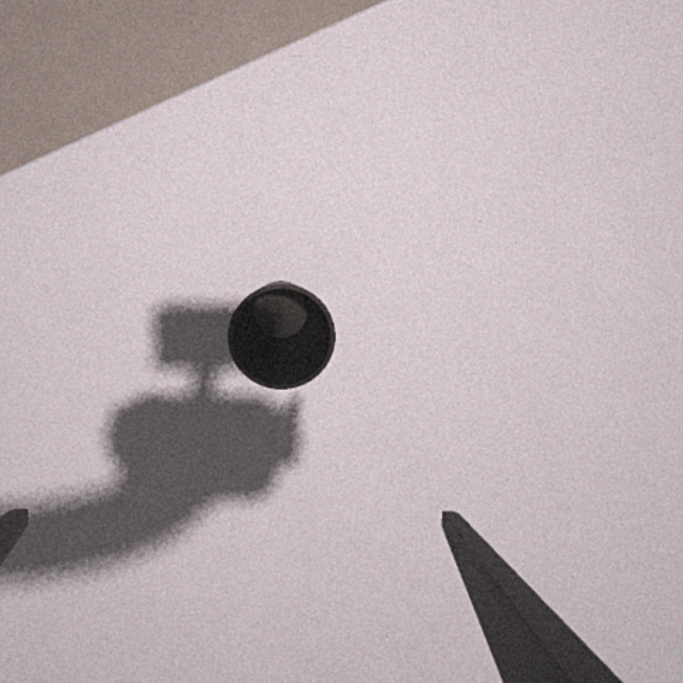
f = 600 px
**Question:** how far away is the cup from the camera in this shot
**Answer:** 47.4 cm

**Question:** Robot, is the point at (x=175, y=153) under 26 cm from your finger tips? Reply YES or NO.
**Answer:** NO

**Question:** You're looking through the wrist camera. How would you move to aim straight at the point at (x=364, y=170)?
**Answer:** 7.0 cm right; 10.1 cm up

